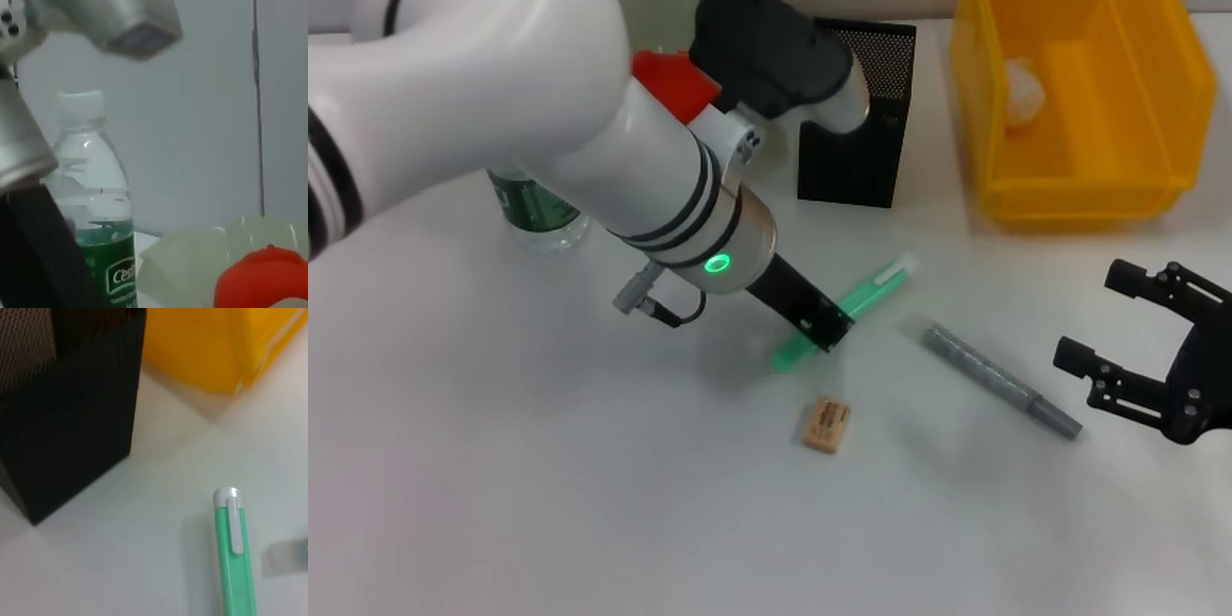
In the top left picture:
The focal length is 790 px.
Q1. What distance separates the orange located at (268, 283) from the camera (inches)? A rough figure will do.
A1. 20 inches

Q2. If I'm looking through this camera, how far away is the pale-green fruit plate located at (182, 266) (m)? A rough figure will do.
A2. 0.60 metres

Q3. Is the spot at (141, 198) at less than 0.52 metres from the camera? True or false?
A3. False

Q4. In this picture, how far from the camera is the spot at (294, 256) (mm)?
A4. 548 millimetres

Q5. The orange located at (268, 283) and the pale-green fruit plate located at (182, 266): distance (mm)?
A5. 100 millimetres

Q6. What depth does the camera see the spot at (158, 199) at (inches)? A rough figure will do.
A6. 33 inches

